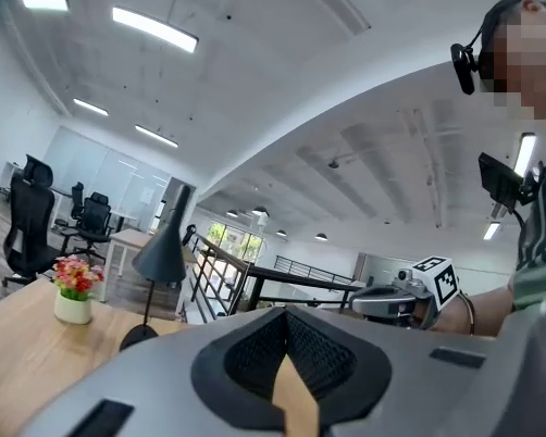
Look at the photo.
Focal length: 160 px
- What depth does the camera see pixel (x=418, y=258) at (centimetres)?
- Looks like 431 cm.
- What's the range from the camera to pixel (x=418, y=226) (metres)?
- Roughly 4.57 m from the viewpoint.
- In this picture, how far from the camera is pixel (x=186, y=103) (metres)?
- It's about 3.25 m away.
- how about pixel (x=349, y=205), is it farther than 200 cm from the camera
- yes
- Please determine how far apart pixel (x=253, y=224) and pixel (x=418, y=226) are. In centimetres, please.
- Close to 693 cm.
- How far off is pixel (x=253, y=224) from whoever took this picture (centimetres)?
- It's roughly 803 cm from the lens.
